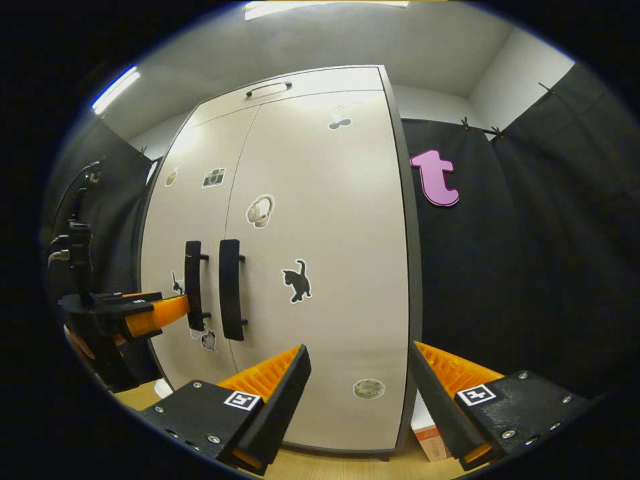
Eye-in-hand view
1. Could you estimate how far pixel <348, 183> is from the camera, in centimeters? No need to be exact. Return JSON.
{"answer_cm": 27}
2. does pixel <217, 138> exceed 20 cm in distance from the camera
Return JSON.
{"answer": true}
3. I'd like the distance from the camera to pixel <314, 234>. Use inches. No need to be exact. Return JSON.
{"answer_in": 10}
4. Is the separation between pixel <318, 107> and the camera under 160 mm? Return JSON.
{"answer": false}
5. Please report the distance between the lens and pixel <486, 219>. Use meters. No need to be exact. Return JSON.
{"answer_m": 0.58}
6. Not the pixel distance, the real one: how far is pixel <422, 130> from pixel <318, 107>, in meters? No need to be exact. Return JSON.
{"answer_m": 0.67}
